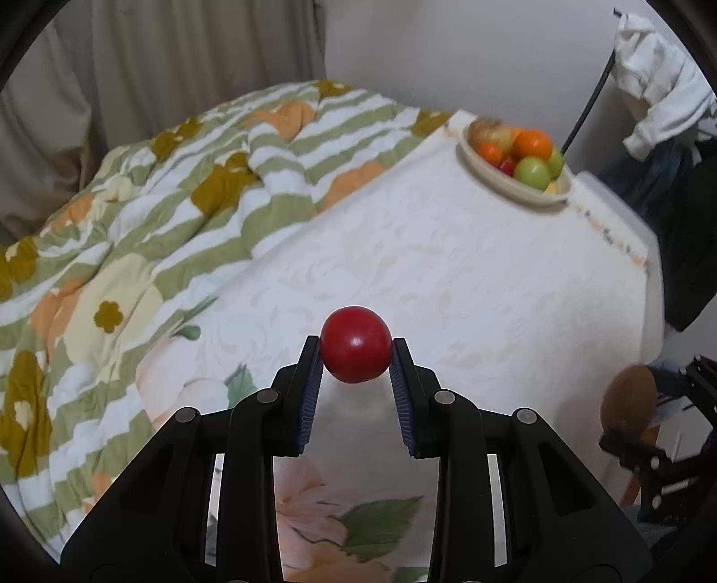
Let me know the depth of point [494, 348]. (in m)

~0.21 metres

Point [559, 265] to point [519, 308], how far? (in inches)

~4 inches

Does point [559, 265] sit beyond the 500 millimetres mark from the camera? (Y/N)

N

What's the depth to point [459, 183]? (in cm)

~33 centimetres

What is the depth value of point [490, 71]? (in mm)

~662 millimetres

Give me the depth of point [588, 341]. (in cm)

~21 centimetres

